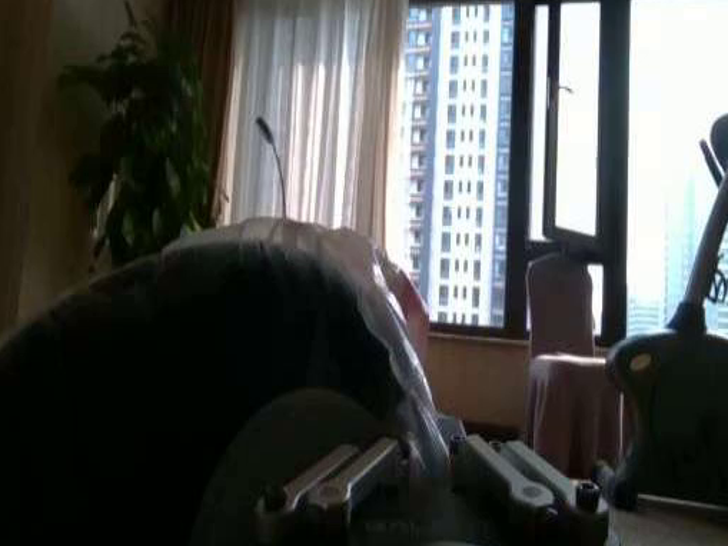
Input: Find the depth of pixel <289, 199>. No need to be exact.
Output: 10 ft
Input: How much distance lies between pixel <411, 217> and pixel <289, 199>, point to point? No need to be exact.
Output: 3 ft
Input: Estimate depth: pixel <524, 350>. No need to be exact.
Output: 9 ft
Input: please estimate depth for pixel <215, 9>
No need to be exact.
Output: 11 ft
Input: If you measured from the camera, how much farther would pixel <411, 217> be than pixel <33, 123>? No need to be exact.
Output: 2 ft
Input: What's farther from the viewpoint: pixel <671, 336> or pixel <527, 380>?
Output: pixel <527, 380>
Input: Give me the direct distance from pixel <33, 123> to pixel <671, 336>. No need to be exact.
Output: 10 ft
